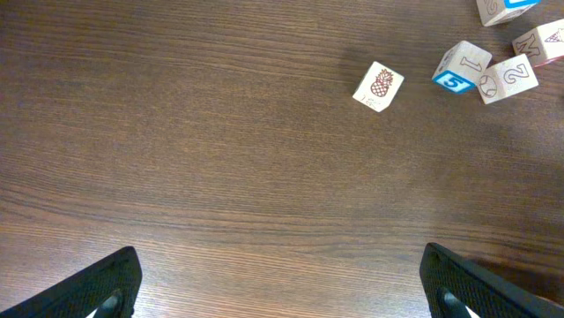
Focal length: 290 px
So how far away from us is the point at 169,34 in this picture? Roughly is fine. 29 cm
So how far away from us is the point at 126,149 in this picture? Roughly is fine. 29 cm
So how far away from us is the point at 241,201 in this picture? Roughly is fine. 28 cm
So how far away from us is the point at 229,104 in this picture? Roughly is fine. 29 cm
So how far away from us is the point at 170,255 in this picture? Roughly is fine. 28 cm
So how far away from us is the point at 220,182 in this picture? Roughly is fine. 28 cm
